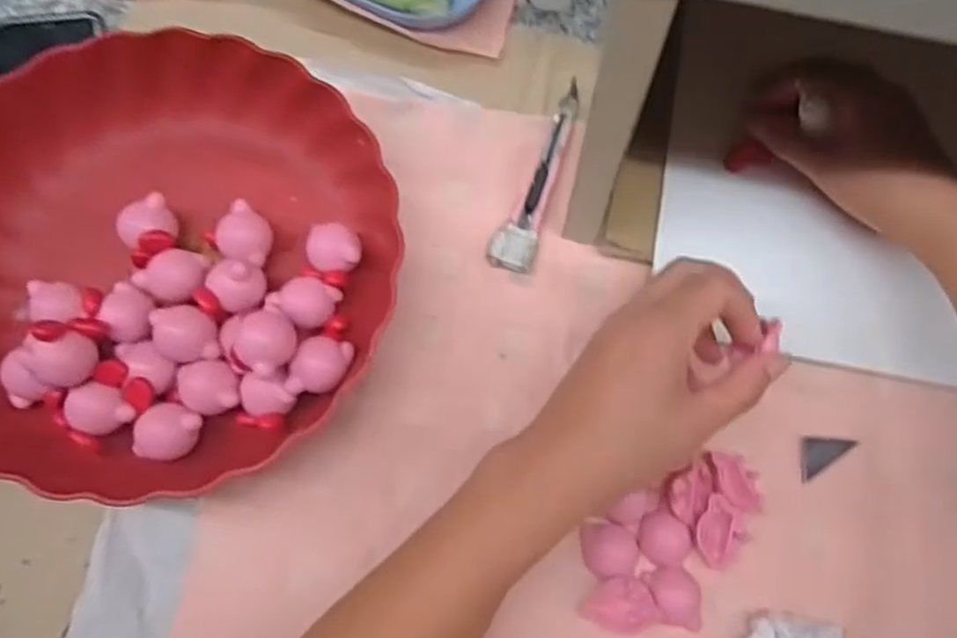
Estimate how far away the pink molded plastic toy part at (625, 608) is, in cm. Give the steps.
Edges: (581, 610), (658, 610)
Physical size ≈ 4.0 cm
Apparent size = 658 − 581 = 77 px
Focal length ≈ 700 px
Distance from the camera = focal length × physical size ÷ apparent size = 700 × 4.0 ÷ 77 = 36.4 cm
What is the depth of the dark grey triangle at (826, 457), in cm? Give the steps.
Edges: (800, 445), (858, 445)
Physical size ≈ 3.3 cm
Apparent size = 858 − 800 = 58 px
Distance from the camera = focal length × physical size ÷ apparent size = 700 × 3.3 ÷ 58 = 39.8 cm
